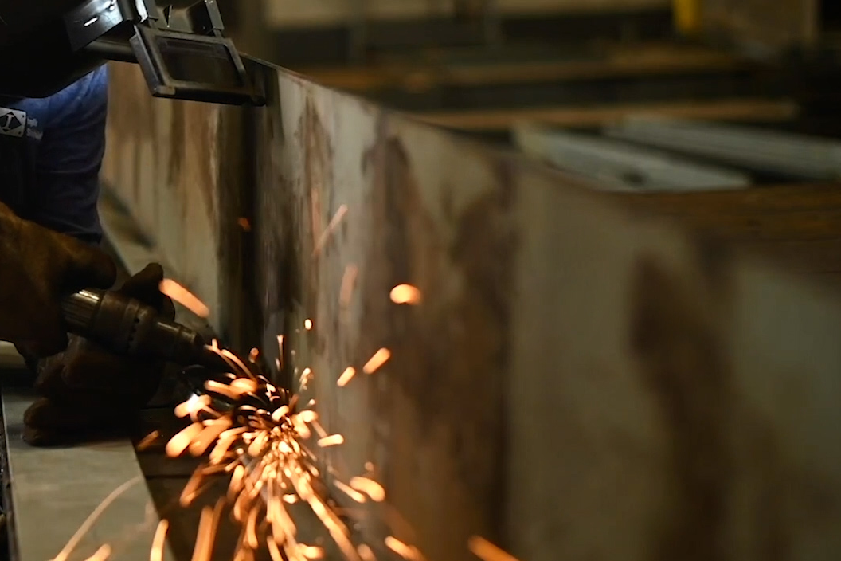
camera-to-angle grinder at column 132, row 328 distance (m) = 1.95
